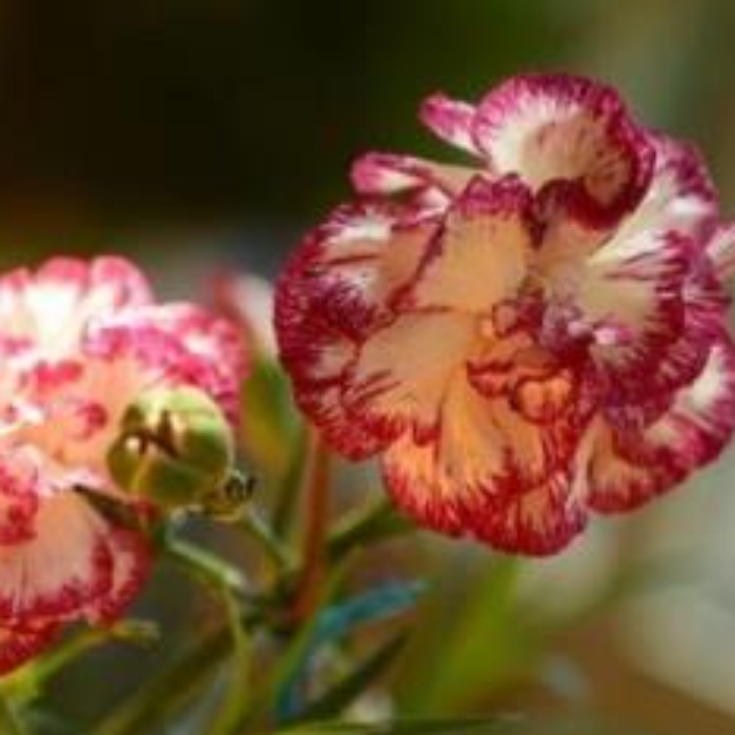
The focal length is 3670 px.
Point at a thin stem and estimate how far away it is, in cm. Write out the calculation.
Position in the image: (313, 534)
Edge pixels: (301, 619), (323, 449)
Size in the image = √((323 − 301)² + (619 − 449)²) = 171 px
Real size ≈ 2.0 cm
Distance from the camera = focal length × real size ÷ size in the image = 3670 × 2.0 ÷ 171 = 42.9 cm
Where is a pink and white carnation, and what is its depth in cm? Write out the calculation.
Position in the image: (522, 317)
Edge pixels: (339, 449), (711, 184)
Size in the image = √((711 − 339)² + (449 − 184)²) = 457 px
Real size ≈ 4.7 cm
Distance from the camera = focal length × real size ÷ size in the image = 3670 × 4.7 ÷ 457 = 37.7 cm
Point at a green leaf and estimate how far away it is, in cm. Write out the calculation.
Position in the image: (399, 727)
Edge pixels: (276, 733), (509, 720)
Size in the image = √((509 − 276)² + (733 − 720)²) = 233 px
Real size ≈ 2.6 cm
Distance from the camera = focal length × real size ÷ size in the image = 3670 × 2.6 ÷ 233 = 41.0 cm
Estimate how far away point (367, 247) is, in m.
0.380
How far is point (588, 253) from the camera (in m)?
0.386
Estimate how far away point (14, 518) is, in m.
0.390
